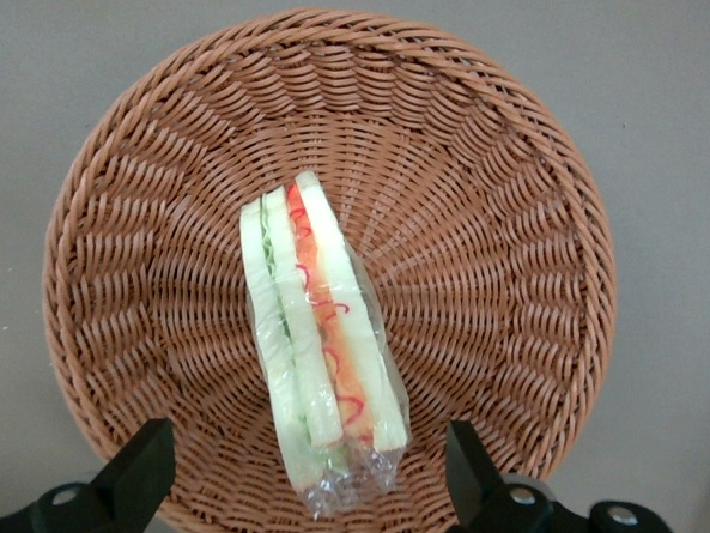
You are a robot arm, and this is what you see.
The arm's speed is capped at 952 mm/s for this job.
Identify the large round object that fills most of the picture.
It is a brown woven wicker basket.
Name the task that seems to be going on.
Picking or placing a wrapped sandwich
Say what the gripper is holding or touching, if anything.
Nothing
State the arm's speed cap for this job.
952 mm/s
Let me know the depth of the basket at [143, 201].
0.259 m
